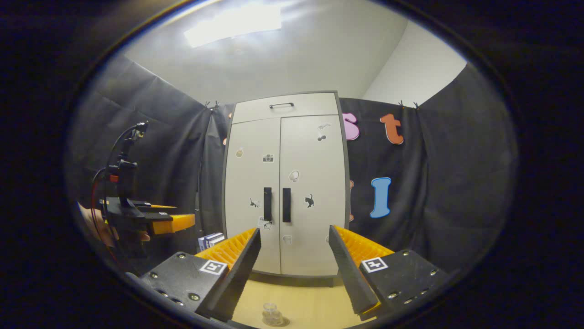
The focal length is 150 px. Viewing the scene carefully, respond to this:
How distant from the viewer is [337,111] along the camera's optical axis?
59.1cm

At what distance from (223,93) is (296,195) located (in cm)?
259.9

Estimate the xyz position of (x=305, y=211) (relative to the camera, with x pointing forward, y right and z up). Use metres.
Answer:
(0.504, 0.045, -0.179)

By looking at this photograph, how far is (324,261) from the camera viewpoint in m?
0.449

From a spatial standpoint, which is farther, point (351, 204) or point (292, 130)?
point (351, 204)

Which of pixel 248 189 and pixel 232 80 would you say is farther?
pixel 232 80

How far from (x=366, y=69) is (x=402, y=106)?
4.128 ft

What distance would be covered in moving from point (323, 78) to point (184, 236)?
272.7 centimetres

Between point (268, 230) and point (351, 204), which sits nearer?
point (268, 230)

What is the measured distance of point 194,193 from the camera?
2.774 feet

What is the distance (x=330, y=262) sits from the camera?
0.445 metres

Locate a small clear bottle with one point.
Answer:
(271, 315)

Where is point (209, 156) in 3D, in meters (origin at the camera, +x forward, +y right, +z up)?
(0.939, -0.608, 0.091)

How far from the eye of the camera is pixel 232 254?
89mm

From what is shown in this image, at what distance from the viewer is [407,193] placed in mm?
799

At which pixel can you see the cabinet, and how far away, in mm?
[285, 192], 500 mm

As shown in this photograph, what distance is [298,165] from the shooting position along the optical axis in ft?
1.795

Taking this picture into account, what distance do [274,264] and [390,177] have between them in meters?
0.916

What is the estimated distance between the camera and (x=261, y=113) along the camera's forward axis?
2.083 ft
